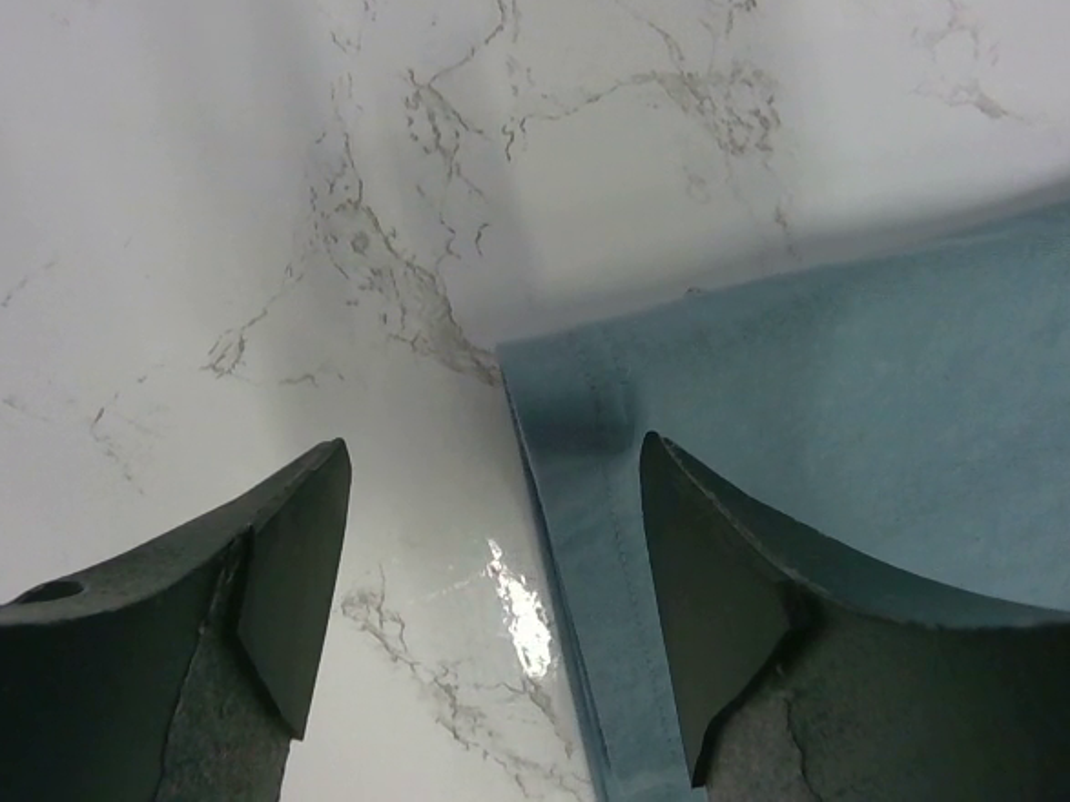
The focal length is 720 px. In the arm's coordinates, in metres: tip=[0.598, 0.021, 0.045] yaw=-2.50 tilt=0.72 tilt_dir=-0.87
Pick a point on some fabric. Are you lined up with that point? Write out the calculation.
Fabric: pixel (883, 400)
Spot straight below the gripper: (497, 428)
Offset right in the image ~ 0.090 m
Offset up in the image ~ 0.008 m
Image right, in the arm's axes = (cos(yaw), sin(yaw)) = (cos(-2.50), sin(-2.50)) = (-0.801, -0.598)
Image up, in the arm's axes = (-sin(yaw), cos(yaw)) = (0.598, -0.801)
Move = offset right * image right + offset up * image up = 0.090 * (-0.801, -0.598) + 0.008 * (0.598, -0.801) = (-0.067, -0.060) m
Goal = tip + move = (0.598, 0.021) + (-0.067, -0.060) = (0.531, -0.039) m
Length of the move = sqrt((-0.067)**2 + (-0.060)**2) = 0.090 m
Lined up (within 0.02 m)? 0.090 >= 0.02, so no
